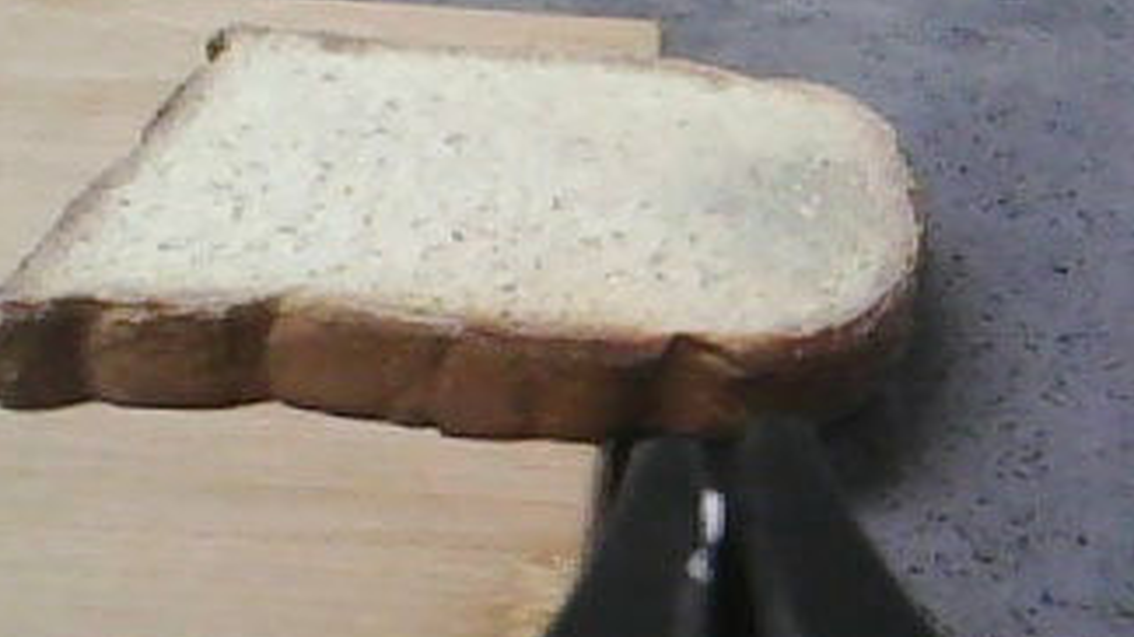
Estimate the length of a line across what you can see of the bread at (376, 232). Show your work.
True span: about 13.4 cm
Endpoints: (68, 212), (916, 269)
Span in the image = sqrt((916 - 68)^2 + (269 - 212)^2) = 850 px
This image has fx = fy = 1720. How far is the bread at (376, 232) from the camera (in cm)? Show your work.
Depth = focal length * true span / span in the image = 1720 * 13.4 / 850 = 27.1 cm
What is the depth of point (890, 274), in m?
0.271
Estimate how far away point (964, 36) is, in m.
0.457
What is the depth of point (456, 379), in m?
0.250
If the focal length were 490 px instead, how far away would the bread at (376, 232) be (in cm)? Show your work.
Depth = focal length * true span / span in the image = 490 * 13.4 / 850 = 7.7 cm
